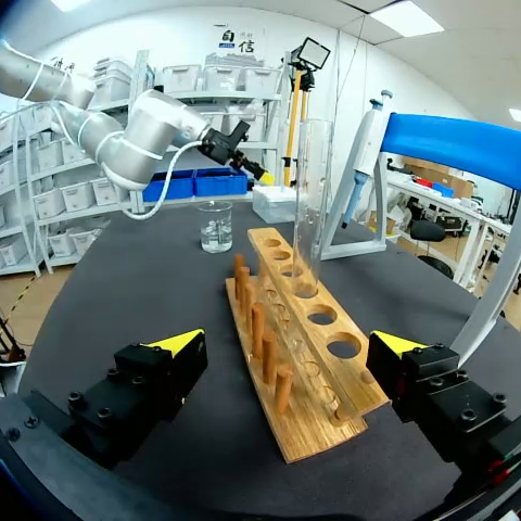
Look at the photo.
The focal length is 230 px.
the test tube at <317, 130>_width (cm) ... 2.0
sensor-to-test tube at <317, 130> distance (cm) ... 12.3
